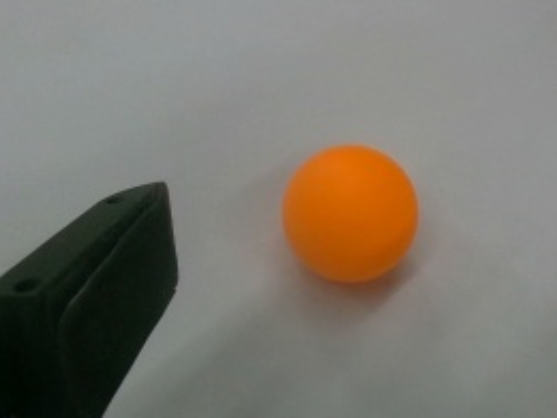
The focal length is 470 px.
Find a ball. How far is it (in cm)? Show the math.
Pixel: (350, 213)
Edges: (290, 245), (412, 183)
Size in pixels = sqrt((412 - 290)^2 + (245 - 183)^2) = 137 px
True size: about 3.8 cm
Depth = focal length * true size / size in pixels = 470 * 3.8 / 137 = 13.0 cm
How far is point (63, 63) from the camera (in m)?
0.181
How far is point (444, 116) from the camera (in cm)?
19.5
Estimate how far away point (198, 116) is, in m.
0.175
